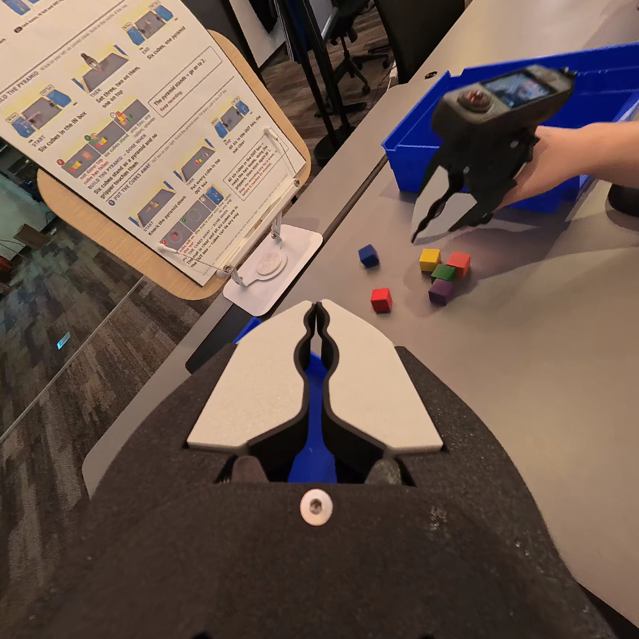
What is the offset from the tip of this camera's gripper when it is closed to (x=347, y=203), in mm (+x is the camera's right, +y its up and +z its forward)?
(63, 252, 455)

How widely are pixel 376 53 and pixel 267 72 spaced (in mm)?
2274

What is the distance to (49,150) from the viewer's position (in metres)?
0.305

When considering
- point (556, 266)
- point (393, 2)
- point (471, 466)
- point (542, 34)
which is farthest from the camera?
point (393, 2)

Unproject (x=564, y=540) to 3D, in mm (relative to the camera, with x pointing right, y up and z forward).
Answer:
(217, -196, 238)

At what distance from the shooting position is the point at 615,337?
293mm

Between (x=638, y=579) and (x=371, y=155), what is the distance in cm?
75.9

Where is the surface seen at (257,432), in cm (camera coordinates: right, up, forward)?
(-1.5, -2.8, 6.6)

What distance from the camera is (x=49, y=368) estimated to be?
94.61 inches

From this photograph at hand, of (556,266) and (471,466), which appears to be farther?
(556,266)

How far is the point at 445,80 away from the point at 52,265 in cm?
550.2

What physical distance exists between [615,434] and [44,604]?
397mm

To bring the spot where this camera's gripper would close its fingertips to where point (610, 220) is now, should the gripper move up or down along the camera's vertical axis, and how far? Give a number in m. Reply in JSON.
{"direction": "up", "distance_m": 0.124}

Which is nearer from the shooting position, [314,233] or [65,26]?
[65,26]

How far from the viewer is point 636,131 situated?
9.58 inches

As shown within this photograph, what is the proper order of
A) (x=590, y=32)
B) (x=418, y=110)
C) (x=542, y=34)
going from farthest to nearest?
1. (x=542, y=34)
2. (x=590, y=32)
3. (x=418, y=110)

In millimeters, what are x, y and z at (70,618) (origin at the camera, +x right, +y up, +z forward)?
(-35, -42, 37)

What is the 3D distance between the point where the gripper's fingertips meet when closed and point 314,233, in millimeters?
478

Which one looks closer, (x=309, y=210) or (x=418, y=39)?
(x=309, y=210)

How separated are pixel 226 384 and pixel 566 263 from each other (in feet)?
1.486

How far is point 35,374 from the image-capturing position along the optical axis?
246.4 cm

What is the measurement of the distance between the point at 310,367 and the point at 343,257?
0.773 ft

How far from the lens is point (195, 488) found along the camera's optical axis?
0.055 meters

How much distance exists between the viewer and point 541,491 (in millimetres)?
259

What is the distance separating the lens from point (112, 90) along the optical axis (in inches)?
12.91

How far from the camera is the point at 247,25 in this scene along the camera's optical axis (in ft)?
12.607

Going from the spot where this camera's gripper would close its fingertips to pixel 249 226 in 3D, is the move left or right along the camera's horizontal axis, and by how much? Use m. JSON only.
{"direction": "left", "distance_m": 0.111}
